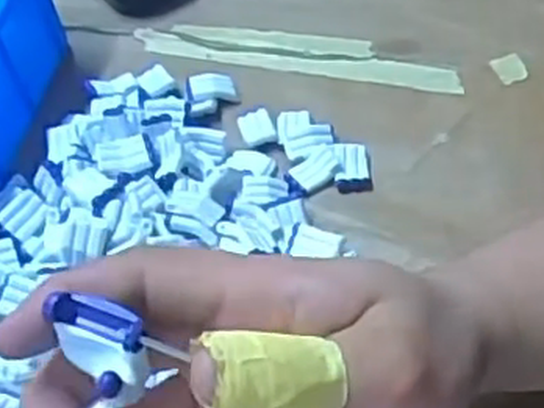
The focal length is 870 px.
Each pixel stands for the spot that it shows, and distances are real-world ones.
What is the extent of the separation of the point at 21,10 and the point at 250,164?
0.463 feet

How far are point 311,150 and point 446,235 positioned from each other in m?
0.082

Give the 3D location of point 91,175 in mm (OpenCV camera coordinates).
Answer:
(-81, -13, 419)

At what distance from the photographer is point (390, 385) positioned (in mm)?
234

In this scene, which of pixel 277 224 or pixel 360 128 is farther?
pixel 360 128

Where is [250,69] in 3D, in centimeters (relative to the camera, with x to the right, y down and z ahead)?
(-1.0, -7.5, 49.5)

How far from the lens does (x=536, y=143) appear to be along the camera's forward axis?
432mm

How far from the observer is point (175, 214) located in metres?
0.400

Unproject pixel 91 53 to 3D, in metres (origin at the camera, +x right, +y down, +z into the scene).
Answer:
(-0.102, -0.087, 0.528)

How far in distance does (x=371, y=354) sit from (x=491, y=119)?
0.244 metres

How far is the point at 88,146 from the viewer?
446mm

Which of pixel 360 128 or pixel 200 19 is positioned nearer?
pixel 360 128

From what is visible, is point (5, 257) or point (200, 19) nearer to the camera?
point (5, 257)

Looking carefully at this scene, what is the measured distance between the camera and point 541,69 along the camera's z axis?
0.468m

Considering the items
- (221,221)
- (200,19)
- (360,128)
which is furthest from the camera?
(200,19)

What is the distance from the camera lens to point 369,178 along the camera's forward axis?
0.432m

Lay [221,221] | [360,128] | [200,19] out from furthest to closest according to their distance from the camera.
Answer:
1. [200,19]
2. [360,128]
3. [221,221]

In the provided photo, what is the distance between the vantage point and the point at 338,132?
0.453 m

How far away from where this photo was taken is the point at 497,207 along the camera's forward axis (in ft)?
1.352

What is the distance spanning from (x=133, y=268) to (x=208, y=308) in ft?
0.075

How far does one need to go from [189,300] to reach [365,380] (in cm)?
5.3

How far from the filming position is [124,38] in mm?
527
